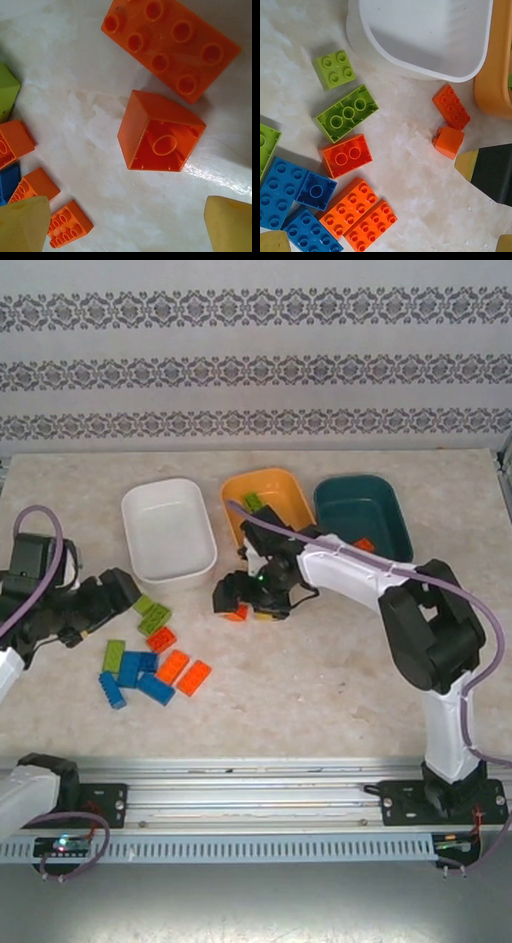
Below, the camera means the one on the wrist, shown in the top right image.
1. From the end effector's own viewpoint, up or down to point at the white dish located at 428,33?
up
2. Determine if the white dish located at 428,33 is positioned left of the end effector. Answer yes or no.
No.
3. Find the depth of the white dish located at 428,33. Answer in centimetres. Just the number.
32.9
